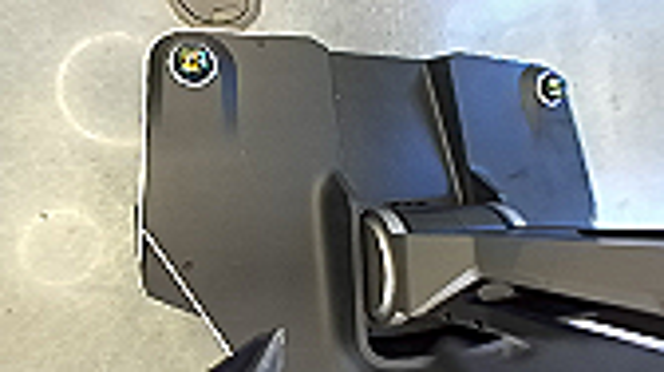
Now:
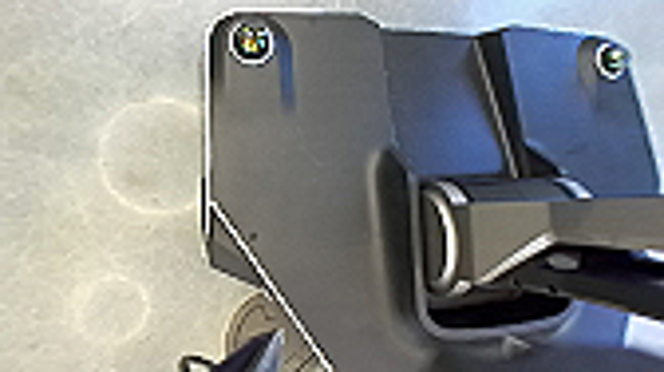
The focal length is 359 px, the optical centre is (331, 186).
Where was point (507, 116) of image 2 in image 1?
[452, 141]
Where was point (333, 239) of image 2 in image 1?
[275, 267]
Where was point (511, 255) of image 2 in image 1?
[440, 290]
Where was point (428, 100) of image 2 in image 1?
[377, 124]
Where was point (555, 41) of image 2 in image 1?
[499, 69]
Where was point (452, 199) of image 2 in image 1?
[390, 229]
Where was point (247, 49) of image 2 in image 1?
[187, 70]
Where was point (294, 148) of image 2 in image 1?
[236, 173]
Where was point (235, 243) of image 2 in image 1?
[168, 273]
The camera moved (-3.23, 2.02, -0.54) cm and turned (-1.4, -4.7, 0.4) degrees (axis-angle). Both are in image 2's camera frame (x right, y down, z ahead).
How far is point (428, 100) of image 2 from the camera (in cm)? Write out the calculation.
Same point in image 1: (377, 124)
Lens distortion: small
Without the rotation = (377, 124) rotated by (1.4, 4.7, -0.4) degrees = (407, 114)
Parallax in x = 407 - 428 = -21 px
Pixels from centre = 407 - 331 = 76 px
Depth = (focal length × move right - pixels from centre × move ahead) / parallax = (359 × (-3.23) - 76 × (-0.54)) / (-21) = (-1159.57 - (-41.04)) / (-21) = -1118.53 / (-21) = 53.3 cm
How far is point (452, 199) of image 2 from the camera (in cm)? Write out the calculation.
Same point in image 1: (390, 229)
Lens distortion: small
Without the rotation = (390, 229) rotated by (1.4, 4.7, -0.4) degrees = (421, 220)
Parallax in x = 421 - 452 = -31 px
Pixels from centre = 421 - 331 = 90 px
Depth = (focal length × move right - pixels from centre × move ahead) / parallax = (359 × (-3.23) - 90 × (-0.54)) / (-31) = (-1159.57 - (-48.6)) / (-31) = -1110.97 / (-31) = 35.8 cm
